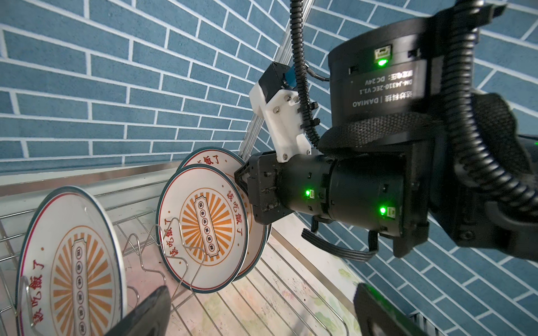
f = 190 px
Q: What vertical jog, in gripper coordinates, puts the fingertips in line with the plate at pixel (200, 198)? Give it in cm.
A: Down: 6.7 cm.
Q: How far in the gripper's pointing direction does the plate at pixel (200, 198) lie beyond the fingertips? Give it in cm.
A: 19.8 cm.
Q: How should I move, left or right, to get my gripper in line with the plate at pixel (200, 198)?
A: Left.
